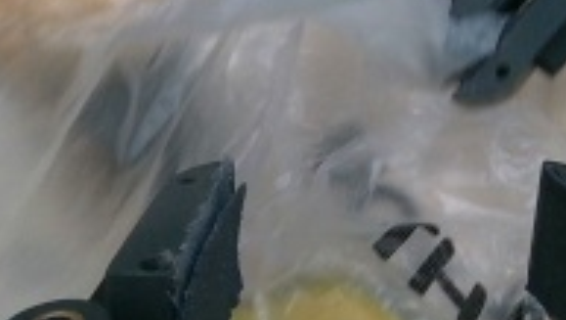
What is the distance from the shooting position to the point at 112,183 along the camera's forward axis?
0.248 meters

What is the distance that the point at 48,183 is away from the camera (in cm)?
24.9

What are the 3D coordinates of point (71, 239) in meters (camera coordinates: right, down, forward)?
(-0.077, 0.029, 0.239)

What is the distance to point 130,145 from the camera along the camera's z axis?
25.3cm

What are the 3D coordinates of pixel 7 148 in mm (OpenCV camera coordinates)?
(-107, -4, 256)

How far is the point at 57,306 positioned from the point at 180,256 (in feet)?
0.048

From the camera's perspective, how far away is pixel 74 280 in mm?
231

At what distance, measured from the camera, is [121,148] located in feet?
0.830

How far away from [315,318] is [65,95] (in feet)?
0.447

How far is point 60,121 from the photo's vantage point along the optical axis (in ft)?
0.849

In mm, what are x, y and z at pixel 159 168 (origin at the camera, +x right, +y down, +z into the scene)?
(-46, 3, 248)

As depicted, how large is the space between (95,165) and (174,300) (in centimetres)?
18.8

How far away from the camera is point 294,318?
20.8 cm

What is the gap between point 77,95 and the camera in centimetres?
26.2

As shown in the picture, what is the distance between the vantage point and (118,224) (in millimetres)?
241
